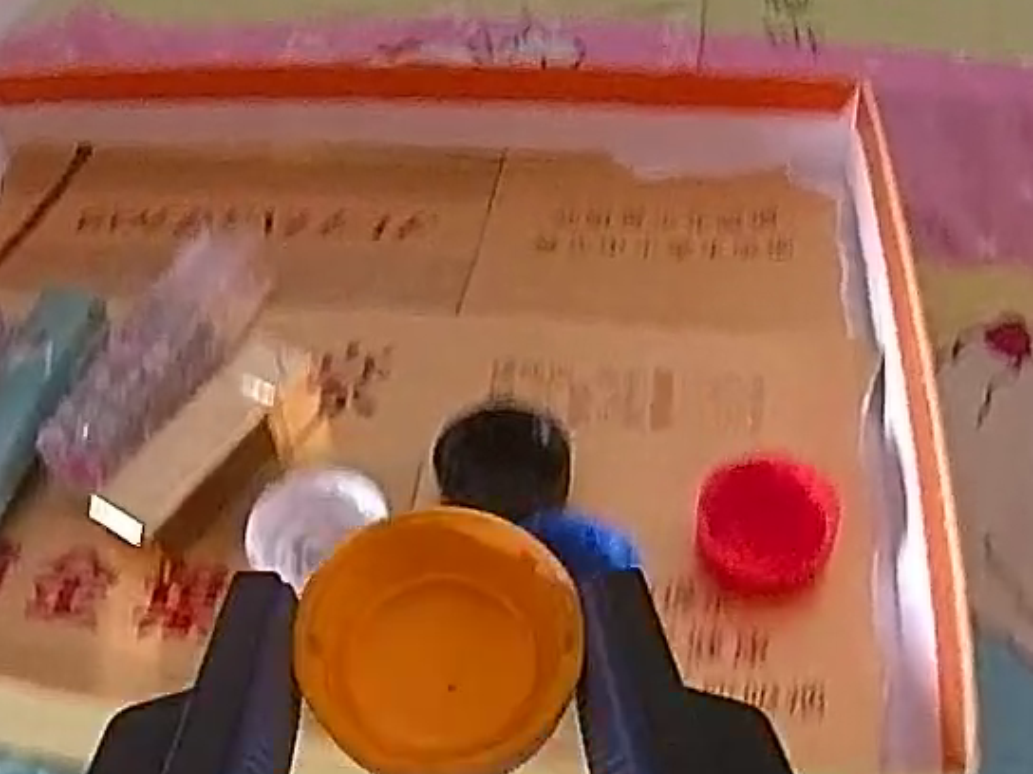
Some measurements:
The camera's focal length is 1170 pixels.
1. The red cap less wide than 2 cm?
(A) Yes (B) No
B
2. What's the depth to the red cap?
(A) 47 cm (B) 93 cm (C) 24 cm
C
